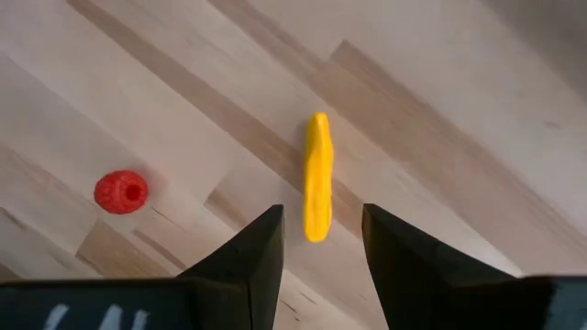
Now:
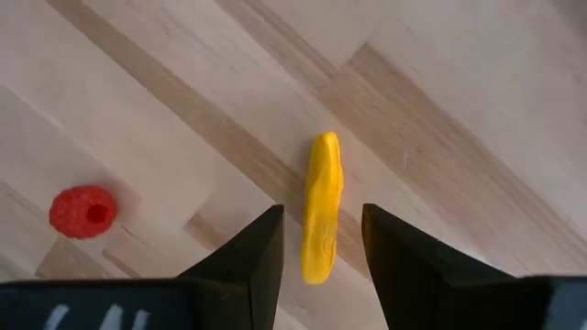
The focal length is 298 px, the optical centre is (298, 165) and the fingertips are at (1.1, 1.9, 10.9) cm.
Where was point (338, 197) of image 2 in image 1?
[331, 167]
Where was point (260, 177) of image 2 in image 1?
[266, 155]
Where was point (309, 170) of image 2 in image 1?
[305, 147]
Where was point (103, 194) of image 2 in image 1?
[137, 178]
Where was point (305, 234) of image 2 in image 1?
[305, 199]
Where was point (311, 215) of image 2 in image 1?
[309, 184]
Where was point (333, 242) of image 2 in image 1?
[328, 204]
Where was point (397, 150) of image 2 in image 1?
[378, 126]
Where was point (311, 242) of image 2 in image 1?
[310, 206]
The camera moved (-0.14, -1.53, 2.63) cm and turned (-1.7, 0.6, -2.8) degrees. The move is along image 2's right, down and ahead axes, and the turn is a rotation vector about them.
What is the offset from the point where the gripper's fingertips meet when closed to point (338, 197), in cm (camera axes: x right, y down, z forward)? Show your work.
In image 1: (331, 167)
Lens distortion: small
With the camera's turn undone = (331, 167) rotated by (1.7, -0.6, 2.8) degrees = (328, 160)
Parallax in y = 160 - 197 = -37 px
Pixels from centre = 160 - 165 = -5 px
Depth = (focal length · move down - pixels from centre · move ahead) / parallax = (298 · (-1.53) - (-5) · 2.63) / (-37) = (-455.94 - (-13.15)) / (-37) = -442.79 / (-37) = 12.0 cm
Right of the camera = (x - centre x) · depth / focal length = (338 - 298) · 12.0 / 298 = 1.6 cm
Down from the camera = (y - centre y) · depth / focal length = (197 - 165) · 12.0 / 298 = 1.3 cm
Offset = (right, down, depth) - fingertips = (1.6, 1.3, 12.0) - (1.1, 1.9, 10.9) = (0.5, -0.6, 1.1) cm
Would closing now pinch that exact spot? maybe
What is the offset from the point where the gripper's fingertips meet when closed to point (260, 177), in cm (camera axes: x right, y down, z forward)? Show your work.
In image 1: (266, 155)
Lens distortion: small
With the camera's turn undone = (266, 155) rotated by (1.7, -0.6, 2.8) degrees = (264, 144)
Parallax in y = 144 - 177 = -33 px
Pixels from centre = 144 - 165 = -21 px
Depth = (focal length · move down - pixels from centre · move ahead) / parallax = (298 · (-1.53) - (-21) · 2.63) / (-33) = (-455.94 - (-55.23)) / (-33) = -400.71 / (-33) = 12.1 cm
Right of the camera = (x - centre x) · depth / focal length = (260 - 298) · 12.1 / 298 = -1.5 cm
Down from the camera = (y - centre y) · depth / focal length = (177 - 165) · 12.1 / 298 = 0.5 cm
Offset = (right, down, depth) - fingertips = (-1.5, 0.5, 12.1) - (1.1, 1.9, 10.9) = (-2.6, -1.4, 1.2) cm
Would closing now pinch that exact spot? no
